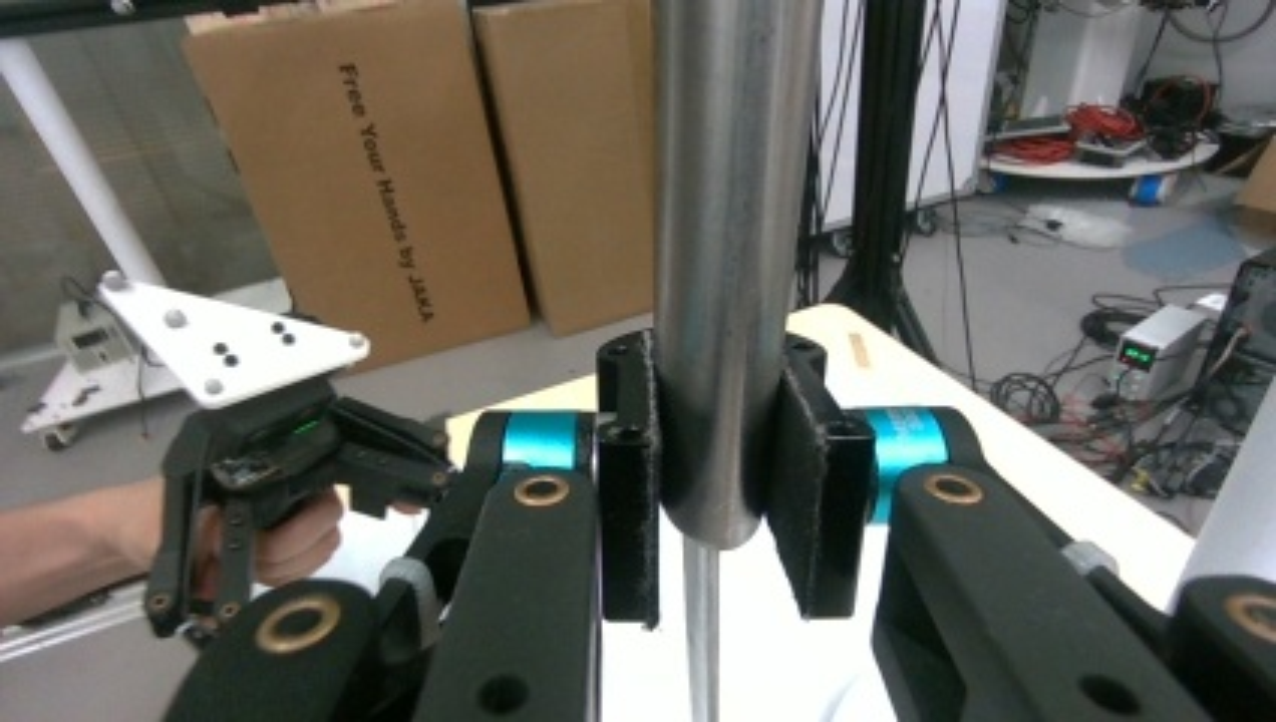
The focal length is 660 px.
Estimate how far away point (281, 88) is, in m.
1.512
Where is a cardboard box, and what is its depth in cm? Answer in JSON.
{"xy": [344, 97], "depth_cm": 157.0}
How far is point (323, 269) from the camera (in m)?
1.738
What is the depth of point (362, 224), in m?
1.723
